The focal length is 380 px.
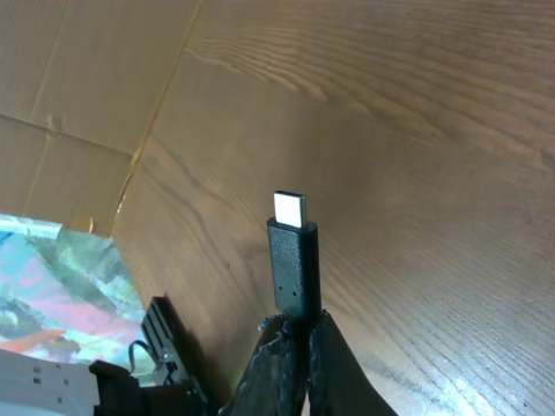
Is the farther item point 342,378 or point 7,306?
point 7,306

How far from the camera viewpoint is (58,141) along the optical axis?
2.533ft

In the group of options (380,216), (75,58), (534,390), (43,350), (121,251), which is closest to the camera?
(534,390)

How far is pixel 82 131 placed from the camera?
78.6 centimetres

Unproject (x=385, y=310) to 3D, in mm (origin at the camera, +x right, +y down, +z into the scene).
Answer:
(95, 90, 326)

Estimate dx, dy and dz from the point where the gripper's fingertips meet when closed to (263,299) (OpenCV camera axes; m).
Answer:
(-0.019, 0.075, 0.353)

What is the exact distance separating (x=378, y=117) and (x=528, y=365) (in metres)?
0.249

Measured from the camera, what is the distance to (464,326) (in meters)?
0.275

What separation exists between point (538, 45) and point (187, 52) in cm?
67.7

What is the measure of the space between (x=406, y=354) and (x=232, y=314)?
24.3 centimetres

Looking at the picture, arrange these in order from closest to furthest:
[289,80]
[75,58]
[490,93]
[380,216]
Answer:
[490,93] < [380,216] < [289,80] < [75,58]

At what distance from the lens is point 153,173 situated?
2.565 ft

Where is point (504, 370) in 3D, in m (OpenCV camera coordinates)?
(0.155, 0.111, 0.250)

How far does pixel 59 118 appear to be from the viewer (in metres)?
0.756

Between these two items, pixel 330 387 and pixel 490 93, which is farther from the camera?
pixel 490 93

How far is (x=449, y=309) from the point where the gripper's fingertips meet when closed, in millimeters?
236

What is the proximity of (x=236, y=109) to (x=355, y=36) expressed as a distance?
229mm

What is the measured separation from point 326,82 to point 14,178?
66.9 centimetres

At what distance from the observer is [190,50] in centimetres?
78.6

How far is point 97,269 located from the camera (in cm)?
92.4

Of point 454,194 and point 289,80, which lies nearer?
point 454,194

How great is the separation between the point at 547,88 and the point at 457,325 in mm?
189

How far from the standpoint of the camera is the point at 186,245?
0.612 meters

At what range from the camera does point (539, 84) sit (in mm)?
273

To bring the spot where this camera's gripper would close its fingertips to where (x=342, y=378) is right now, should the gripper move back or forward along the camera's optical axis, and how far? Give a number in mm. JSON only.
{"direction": "back", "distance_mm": 31}

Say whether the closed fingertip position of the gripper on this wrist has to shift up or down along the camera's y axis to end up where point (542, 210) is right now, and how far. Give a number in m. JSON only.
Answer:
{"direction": "up", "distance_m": 0.032}

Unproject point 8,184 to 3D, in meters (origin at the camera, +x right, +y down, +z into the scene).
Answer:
(-0.537, -0.047, 0.760)
